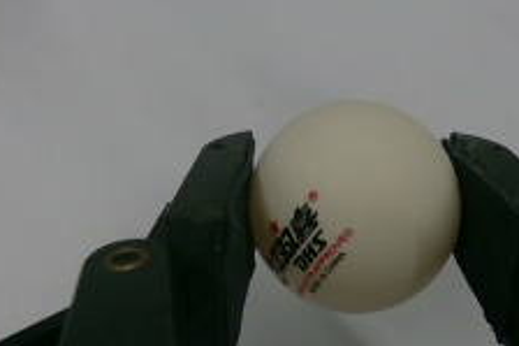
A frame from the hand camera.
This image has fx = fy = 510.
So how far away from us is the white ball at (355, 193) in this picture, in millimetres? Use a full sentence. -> The camera is separated from the white ball at (355, 193) by 73 millimetres.
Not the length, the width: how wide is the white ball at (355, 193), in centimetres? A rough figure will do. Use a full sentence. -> The real width of the white ball at (355, 193) is roughly 3 centimetres.
